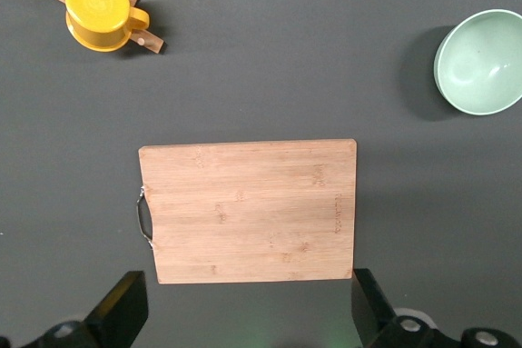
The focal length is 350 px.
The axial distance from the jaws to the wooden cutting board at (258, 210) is thirty-nine centimetres.
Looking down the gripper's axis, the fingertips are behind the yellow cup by twenty-five centimetres.
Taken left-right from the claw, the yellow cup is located eighteen centimetres to the left.
